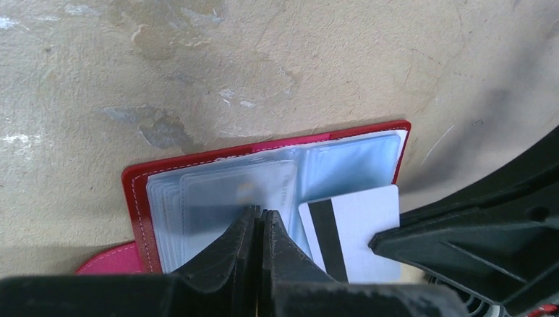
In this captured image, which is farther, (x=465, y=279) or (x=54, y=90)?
(x=465, y=279)

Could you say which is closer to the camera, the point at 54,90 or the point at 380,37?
the point at 54,90

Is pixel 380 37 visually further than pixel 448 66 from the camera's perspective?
No

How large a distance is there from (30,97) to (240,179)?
0.087 metres

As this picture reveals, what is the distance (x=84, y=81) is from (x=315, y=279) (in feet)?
0.331

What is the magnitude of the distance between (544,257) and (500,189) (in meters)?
0.041

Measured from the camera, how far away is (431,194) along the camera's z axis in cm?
24.5

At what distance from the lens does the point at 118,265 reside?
0.145 m

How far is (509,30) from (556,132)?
0.247ft

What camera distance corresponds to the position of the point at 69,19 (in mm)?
98

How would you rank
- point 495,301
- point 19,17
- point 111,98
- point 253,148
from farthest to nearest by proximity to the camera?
point 495,301, point 253,148, point 111,98, point 19,17

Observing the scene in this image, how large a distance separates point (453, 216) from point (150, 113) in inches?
6.28

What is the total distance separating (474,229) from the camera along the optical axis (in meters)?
0.159

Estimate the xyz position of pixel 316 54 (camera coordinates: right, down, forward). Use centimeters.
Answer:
(1.7, -4.8, 14.4)

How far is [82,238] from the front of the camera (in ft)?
0.436

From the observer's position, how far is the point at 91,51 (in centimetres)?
10.5

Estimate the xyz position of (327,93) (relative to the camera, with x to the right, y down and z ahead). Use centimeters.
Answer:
(2.4, -3.3, 15.6)

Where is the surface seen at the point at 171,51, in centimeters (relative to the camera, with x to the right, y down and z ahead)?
(-4.0, -4.0, 11.6)

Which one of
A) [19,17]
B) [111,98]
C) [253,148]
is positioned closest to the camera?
[19,17]

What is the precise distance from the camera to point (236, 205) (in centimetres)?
15.8

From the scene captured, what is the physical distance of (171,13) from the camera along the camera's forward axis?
0.362 feet

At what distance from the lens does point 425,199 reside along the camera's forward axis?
0.245 meters

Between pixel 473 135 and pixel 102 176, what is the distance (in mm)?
245
